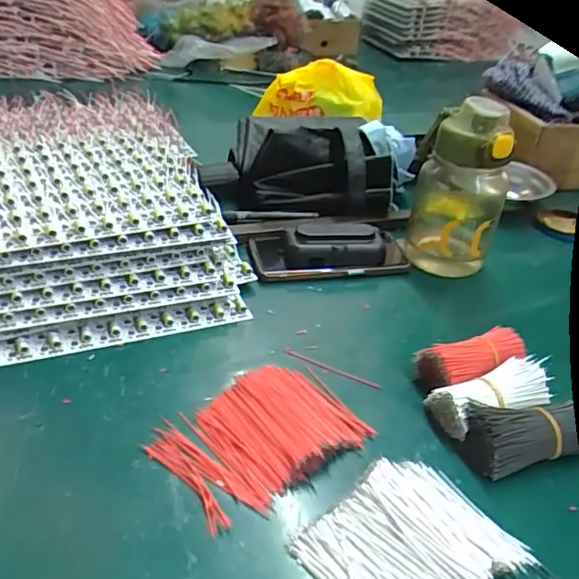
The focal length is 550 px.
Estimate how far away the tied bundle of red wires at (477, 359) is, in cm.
44.3
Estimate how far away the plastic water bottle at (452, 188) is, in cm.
55.3
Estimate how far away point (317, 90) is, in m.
0.78
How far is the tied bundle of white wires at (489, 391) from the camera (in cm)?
40.8
